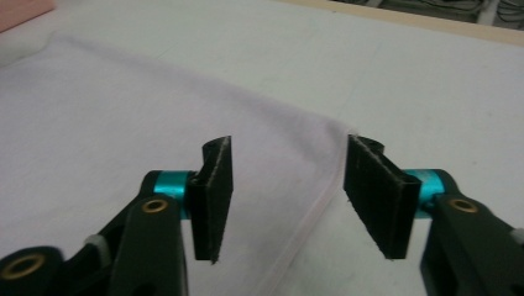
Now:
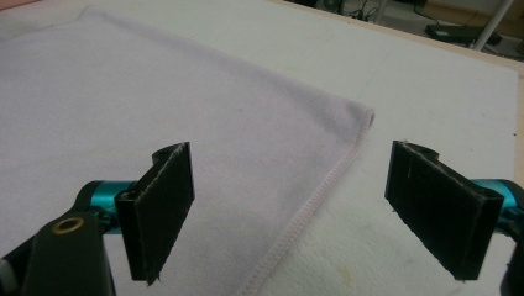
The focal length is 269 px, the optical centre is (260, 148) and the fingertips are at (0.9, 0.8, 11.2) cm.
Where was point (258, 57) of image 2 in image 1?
[233, 70]
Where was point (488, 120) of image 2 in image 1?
[495, 120]
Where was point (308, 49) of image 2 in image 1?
[288, 53]
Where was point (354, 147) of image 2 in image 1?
[334, 178]
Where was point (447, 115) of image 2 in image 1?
[447, 118]
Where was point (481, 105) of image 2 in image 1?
[487, 101]
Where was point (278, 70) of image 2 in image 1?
[254, 85]
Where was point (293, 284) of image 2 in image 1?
out of view
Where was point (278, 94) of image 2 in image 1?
[252, 117]
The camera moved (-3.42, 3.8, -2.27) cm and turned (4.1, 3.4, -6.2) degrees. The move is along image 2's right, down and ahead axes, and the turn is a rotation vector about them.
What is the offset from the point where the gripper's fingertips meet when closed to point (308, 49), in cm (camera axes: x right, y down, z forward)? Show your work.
Match in image 1: (288, 53)
Lens distortion: small
Without the rotation = (288, 53) rotated by (-4.1, -3.4, 6.2) degrees = (280, 77)
Shift in x = 280 - 308 = -28 px
Pixels from centre = 280 - 260 = 20 px
Depth = (focal length * move right - pixels from centre * move ahead) / shift = (269 * (-3.42) - 20 * (-2.27)) / (-28) = (-919.98 - (-45.4)) / (-28) = -874.58 / (-28) = 31.2 cm
Right of the camera = (x - centre x) * depth / focal length = (308 - 260) * 31.2 / 269 = 5.6 cm
Down from the camera = (y - centre y) * depth / focal length = (49 - 148) * 31.2 / 269 = -11.5 cm
Offset = (right, down, depth) - fingertips = (5.6, -11.5, 31.2) - (0.9, 0.8, 11.2) = (4.7, -12.3, 20.0) cm
If I closed now, would that point be between the fingertips? no
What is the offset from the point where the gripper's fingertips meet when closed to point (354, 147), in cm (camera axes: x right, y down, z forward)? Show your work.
Match in image 1: (334, 178)
Lens distortion: small
Without the rotation = (334, 178) rotated by (-4.1, -3.4, 6.2) degrees = (313, 204)
Shift in y = 204 - 147 = 57 px
Pixels from centre = 204 - 148 = 56 px
Depth = (focal length * move down - pixels from centre * move ahead) / shift = (269 * 3.8 - 56 * (-2.27)) / 57 = (1022.2 - (-127.12)) / 57 = 1149.32 / 57 = 20.2 cm
Right of the camera = (x - centre x) * depth / focal length = (354 - 260) * 20.2 / 269 = 7.1 cm
Down from the camera = (y - centre y) * depth / focal length = (147 - 148) * 20.2 / 269 = -0.1 cm
Offset = (right, down, depth) - fingertips = (7.1, -0.1, 20.2) - (0.9, 0.8, 11.2) = (6.2, -0.9, 9.0) cm
If I closed now, would that point be between the fingertips? no
